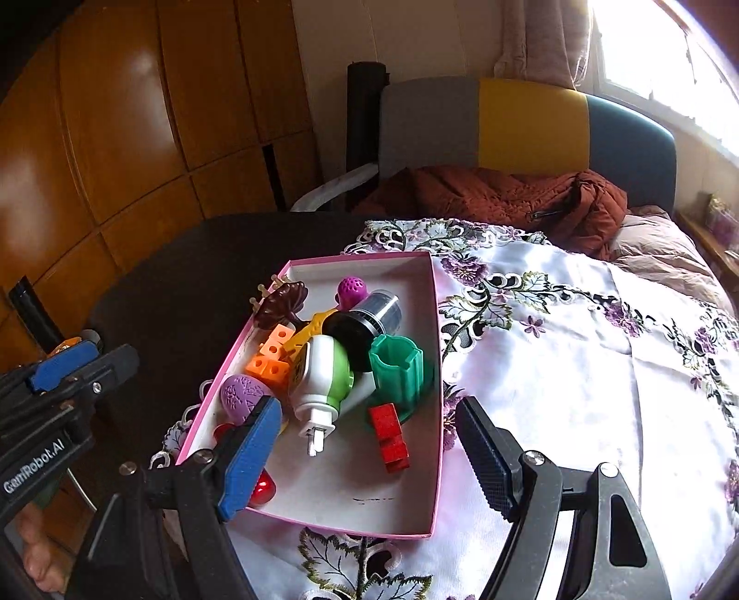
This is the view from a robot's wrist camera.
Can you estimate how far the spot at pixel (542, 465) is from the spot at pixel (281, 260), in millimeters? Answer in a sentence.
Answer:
Measured in 3D, the distance from the spot at pixel (281, 260) to the spot at pixel (542, 465) is 448 millimeters.
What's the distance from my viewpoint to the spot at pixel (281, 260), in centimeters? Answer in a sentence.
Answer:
The distance from the camera to the spot at pixel (281, 260) is 44.2 centimeters.
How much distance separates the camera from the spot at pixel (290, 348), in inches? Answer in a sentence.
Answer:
The camera sees the spot at pixel (290, 348) at a depth of 9.9 inches.
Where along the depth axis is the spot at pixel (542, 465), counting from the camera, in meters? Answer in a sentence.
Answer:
The distance from the camera to the spot at pixel (542, 465) is 0.066 meters.
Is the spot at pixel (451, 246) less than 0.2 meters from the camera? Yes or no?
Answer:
No.
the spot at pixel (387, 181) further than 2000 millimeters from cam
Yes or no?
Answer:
No.
